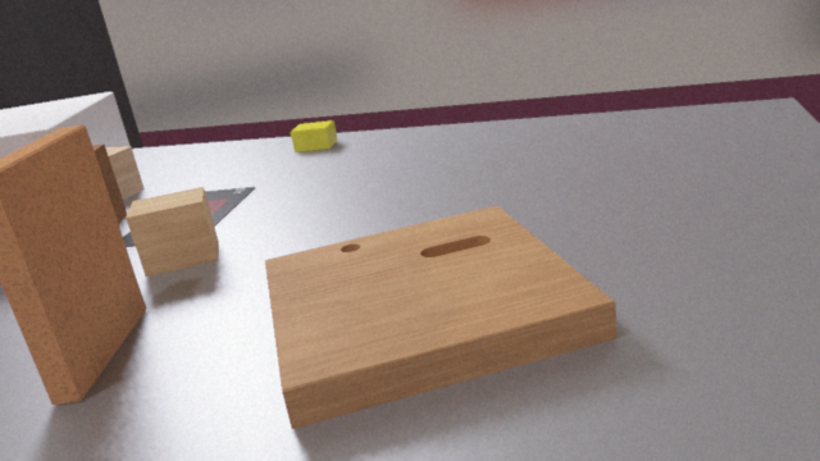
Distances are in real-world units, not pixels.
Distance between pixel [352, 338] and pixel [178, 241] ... 6 inches
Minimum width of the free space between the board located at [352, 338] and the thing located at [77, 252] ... 2 inches
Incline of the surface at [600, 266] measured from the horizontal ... 0°
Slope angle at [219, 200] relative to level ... 0°
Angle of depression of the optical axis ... 22°
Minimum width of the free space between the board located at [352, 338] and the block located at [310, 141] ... 9 inches
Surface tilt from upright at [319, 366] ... 90°
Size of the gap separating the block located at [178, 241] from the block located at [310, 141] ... 6 inches
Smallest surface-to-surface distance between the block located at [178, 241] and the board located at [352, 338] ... 2 inches
